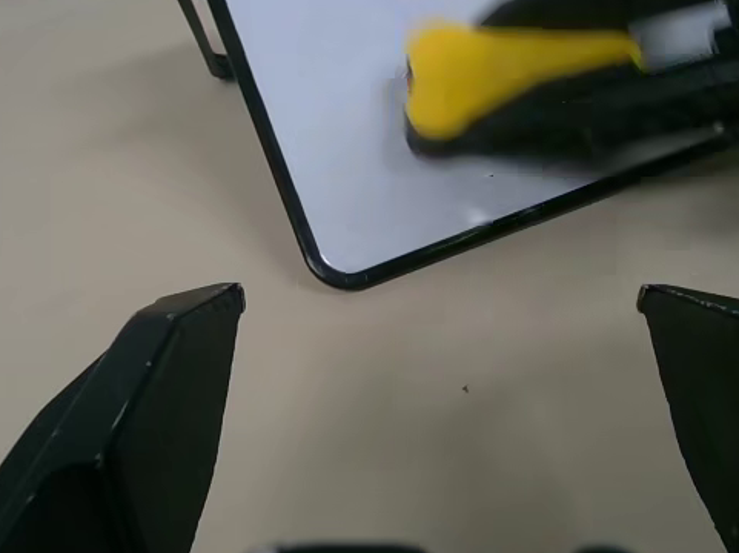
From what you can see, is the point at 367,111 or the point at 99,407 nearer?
the point at 99,407

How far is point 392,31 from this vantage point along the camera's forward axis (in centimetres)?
19.2

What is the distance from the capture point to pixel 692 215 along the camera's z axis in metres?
0.179

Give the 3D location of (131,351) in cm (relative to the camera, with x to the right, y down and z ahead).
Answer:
(-2.8, 0.9, 7.2)

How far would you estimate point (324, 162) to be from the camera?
0.605 feet

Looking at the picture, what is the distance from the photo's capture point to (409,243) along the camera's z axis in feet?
0.593

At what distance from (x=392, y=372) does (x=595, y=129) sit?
7.9 centimetres

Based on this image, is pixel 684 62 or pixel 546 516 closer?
pixel 546 516

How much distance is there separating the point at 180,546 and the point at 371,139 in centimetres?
13.5

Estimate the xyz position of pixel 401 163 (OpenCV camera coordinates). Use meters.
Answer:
(0.010, -0.034, 0.185)

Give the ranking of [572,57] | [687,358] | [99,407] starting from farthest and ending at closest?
[572,57] → [687,358] → [99,407]

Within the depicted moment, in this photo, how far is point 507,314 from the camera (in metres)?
0.164

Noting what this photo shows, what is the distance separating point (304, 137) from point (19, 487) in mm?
142

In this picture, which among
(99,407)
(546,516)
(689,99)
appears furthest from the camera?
(689,99)

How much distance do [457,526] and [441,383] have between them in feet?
0.123

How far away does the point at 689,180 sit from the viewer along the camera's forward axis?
0.188 m

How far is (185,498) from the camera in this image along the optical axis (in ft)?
0.252

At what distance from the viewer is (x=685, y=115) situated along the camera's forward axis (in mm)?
142

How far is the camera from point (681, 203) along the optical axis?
0.182m

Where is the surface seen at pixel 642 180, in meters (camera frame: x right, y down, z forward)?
(0.087, -0.031, 0.190)

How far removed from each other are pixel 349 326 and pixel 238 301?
71 mm

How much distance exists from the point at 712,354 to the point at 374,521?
0.076m

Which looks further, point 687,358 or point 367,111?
point 367,111
